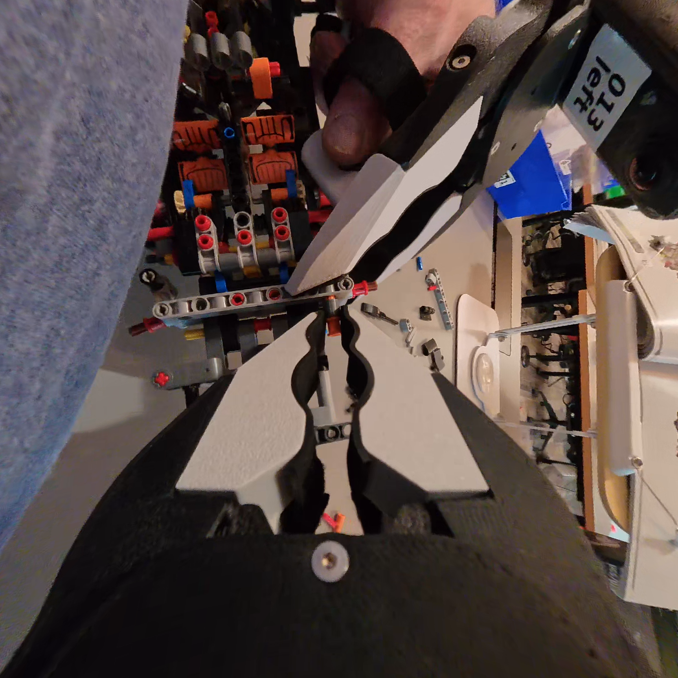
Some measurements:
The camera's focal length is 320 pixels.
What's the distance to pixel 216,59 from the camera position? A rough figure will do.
13 cm
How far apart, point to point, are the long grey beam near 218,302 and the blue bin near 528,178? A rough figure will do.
57 cm
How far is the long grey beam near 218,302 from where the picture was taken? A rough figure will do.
13 cm
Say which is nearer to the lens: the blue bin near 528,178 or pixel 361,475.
Pixel 361,475
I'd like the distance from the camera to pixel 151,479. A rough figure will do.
6 cm
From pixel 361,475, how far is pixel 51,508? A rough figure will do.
15 cm
